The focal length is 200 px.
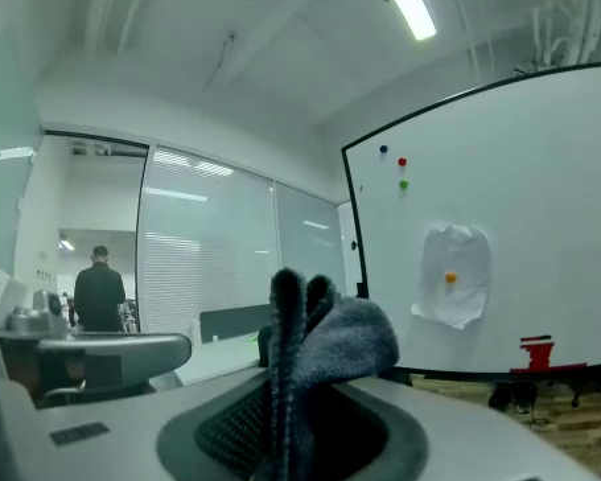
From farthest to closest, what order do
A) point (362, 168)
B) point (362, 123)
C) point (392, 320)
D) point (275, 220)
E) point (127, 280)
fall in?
point (362, 123) > point (275, 220) > point (127, 280) > point (362, 168) > point (392, 320)

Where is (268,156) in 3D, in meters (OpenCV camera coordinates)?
(-0.372, -1.017, 2.349)

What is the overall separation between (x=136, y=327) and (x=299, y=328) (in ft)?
5.16

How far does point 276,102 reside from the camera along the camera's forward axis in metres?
2.65

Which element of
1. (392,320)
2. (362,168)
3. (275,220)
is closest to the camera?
(392,320)

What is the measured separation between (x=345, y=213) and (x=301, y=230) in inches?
37.96

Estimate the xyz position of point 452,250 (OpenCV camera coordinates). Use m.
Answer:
(0.440, 0.016, 0.505)

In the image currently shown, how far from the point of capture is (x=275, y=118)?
102.47 inches

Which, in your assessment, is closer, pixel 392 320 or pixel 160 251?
pixel 392 320

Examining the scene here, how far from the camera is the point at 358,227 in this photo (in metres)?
0.75

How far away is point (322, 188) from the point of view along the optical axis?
301.2 centimetres

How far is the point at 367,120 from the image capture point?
8.860 ft

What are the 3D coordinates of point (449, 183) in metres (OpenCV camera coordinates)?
(0.456, -0.190, 0.538)

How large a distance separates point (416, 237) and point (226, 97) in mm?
2559

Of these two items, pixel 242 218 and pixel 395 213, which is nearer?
pixel 395 213

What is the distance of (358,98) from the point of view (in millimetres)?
2684

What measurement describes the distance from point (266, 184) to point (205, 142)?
767 millimetres

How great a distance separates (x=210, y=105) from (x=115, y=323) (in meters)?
2.24

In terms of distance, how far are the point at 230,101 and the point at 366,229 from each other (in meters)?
2.38

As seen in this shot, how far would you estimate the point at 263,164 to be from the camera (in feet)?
7.39

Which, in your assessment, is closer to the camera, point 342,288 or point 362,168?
point 362,168

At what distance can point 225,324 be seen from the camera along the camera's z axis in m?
1.49

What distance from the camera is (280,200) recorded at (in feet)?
7.62
